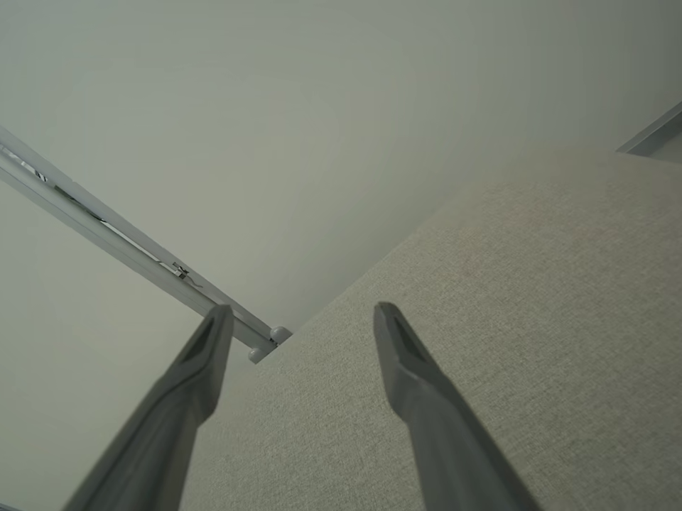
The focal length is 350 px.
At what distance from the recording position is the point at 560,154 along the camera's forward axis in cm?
39.0

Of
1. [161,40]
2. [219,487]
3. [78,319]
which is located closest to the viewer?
[219,487]

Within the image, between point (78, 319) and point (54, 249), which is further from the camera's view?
point (78, 319)

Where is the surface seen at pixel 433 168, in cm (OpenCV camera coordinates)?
(16.5, -15.7, 67.8)

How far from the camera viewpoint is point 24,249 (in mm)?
573

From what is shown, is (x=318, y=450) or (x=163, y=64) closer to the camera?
(x=318, y=450)

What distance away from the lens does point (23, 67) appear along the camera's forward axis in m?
0.47

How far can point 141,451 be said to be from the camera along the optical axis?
5.4cm

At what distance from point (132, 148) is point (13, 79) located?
18.7 centimetres

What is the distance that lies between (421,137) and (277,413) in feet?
1.70

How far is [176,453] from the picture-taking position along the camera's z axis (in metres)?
0.06

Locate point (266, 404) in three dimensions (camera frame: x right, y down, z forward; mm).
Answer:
(-86, 171, 382)

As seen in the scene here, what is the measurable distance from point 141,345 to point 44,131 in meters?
0.45

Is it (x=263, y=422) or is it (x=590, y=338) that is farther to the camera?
(x=263, y=422)

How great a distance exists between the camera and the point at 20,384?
68.5 centimetres

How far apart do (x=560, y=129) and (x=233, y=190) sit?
0.60m

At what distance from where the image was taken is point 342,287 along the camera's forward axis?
0.76 meters

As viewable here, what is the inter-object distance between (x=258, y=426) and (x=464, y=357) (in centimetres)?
23.1

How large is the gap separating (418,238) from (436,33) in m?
0.35

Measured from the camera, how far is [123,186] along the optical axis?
0.58 m

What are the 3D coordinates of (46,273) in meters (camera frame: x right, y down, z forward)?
(-0.563, 0.032, 0.601)

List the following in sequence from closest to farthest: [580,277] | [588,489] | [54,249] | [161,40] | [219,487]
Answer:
1. [588,489]
2. [580,277]
3. [219,487]
4. [161,40]
5. [54,249]

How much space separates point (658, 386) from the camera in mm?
190
